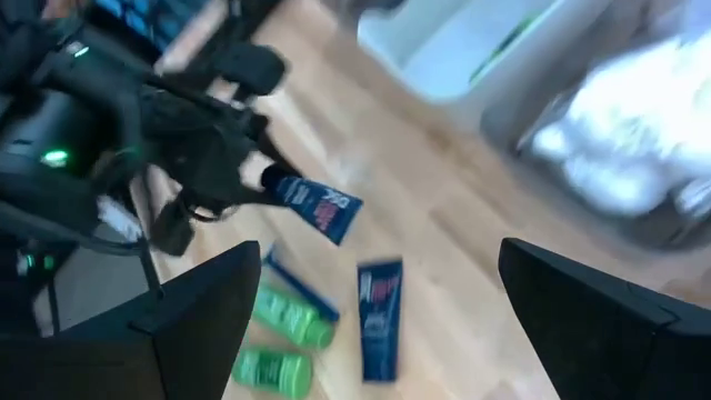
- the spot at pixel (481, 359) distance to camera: 10.8in
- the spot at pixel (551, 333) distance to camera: 3.3in
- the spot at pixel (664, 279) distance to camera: 9.3in
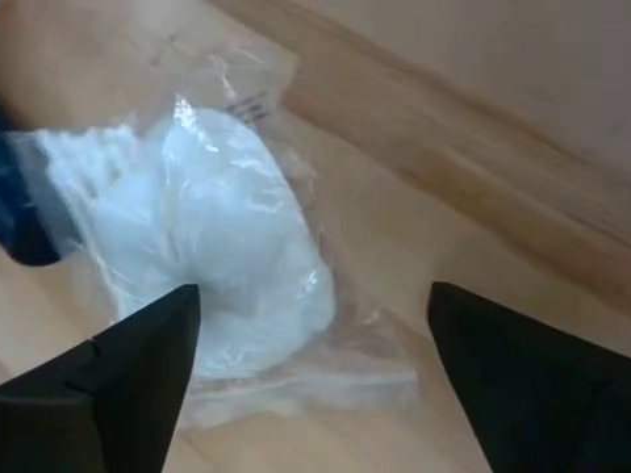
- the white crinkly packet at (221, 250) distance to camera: 4.8in
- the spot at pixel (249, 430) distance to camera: 5.5in
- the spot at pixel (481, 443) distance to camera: 3.5in
